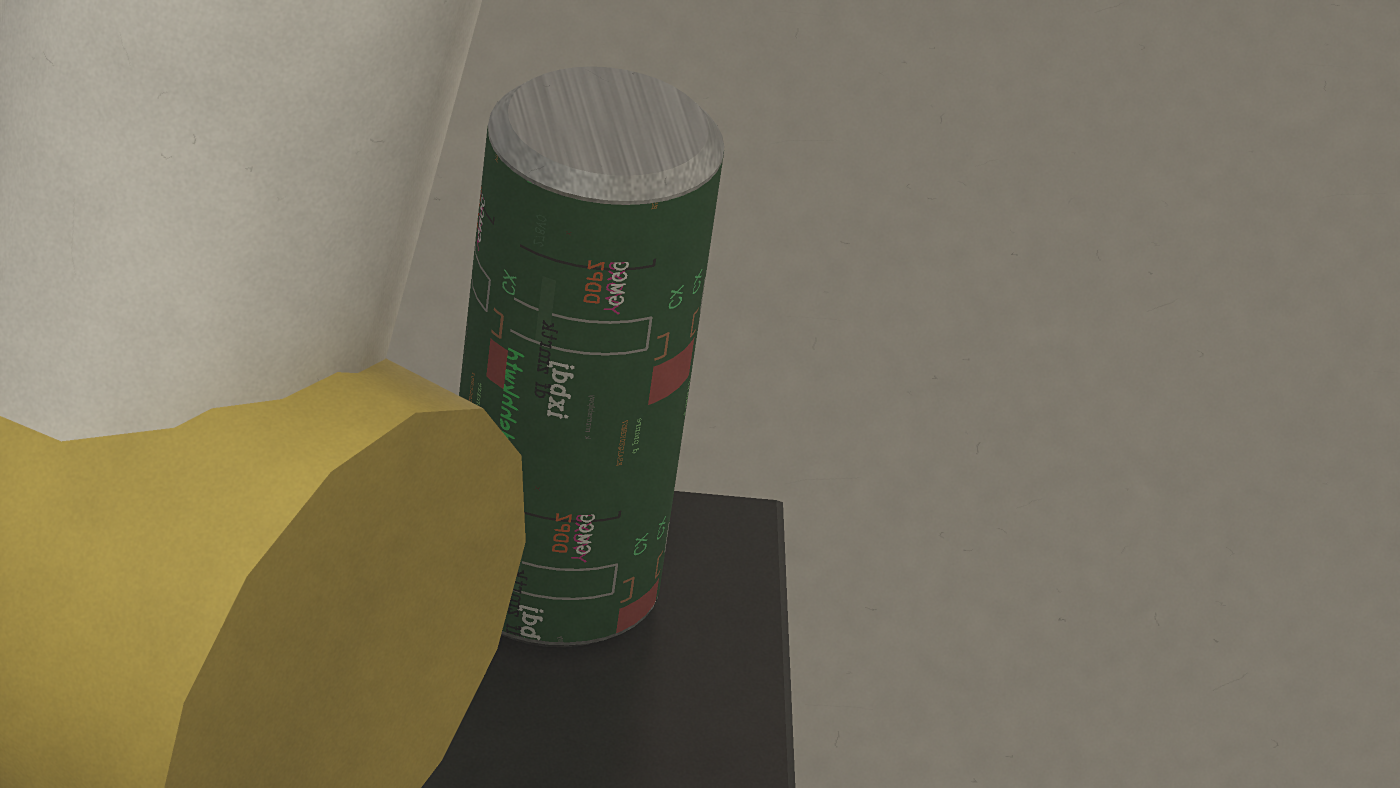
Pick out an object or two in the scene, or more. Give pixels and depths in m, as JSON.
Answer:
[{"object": "can", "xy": [590, 331], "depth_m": 0.902}]

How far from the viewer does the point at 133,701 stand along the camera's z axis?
64.9 cm

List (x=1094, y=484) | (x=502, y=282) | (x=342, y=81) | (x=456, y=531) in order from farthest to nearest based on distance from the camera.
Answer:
(x=1094, y=484)
(x=502, y=282)
(x=456, y=531)
(x=342, y=81)

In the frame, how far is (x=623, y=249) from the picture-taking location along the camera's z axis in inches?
35.04

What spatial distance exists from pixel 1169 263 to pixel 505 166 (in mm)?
1714

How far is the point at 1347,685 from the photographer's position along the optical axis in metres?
2.244

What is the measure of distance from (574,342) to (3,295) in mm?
258

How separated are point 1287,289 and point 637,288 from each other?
5.608ft

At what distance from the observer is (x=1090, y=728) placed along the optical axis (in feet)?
7.175

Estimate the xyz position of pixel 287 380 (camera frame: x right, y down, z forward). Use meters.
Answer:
(-0.068, -0.002, 0.665)

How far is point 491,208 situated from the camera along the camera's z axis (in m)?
0.901

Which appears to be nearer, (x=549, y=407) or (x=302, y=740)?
(x=302, y=740)

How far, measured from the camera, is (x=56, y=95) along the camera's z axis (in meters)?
0.647

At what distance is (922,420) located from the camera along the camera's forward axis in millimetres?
2399

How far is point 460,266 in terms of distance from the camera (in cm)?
247.1

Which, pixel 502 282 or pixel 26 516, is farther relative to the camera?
pixel 502 282

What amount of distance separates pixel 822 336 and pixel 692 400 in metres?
0.112

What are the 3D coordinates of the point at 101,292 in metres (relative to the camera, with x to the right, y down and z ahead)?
(-0.096, -0.016, 0.652)
